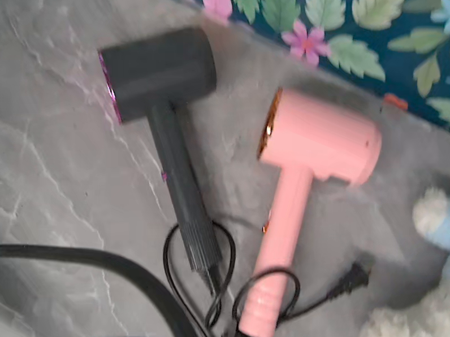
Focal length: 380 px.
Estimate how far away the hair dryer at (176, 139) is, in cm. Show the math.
Physical span ≈ 25.3 cm
Edges: (151, 38), (216, 291)
Span in pixels = √((216 − 151)² + (291 − 38)²) = 261 px
Depth = focal length × physical span / span in pixels = 380 × 25.3 / 261 = 36.8 cm
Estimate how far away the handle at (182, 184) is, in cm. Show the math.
Physical span ≈ 16.8 cm
Edges: (158, 103), (209, 272)
Span in pixels = √((209 − 158)² + (272 − 103)²) = 177 px
Depth = focal length × physical span / span in pixels = 380 × 16.8 / 177 = 36.1 cm
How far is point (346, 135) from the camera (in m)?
0.369
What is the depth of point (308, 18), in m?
0.416
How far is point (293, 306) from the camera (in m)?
0.392
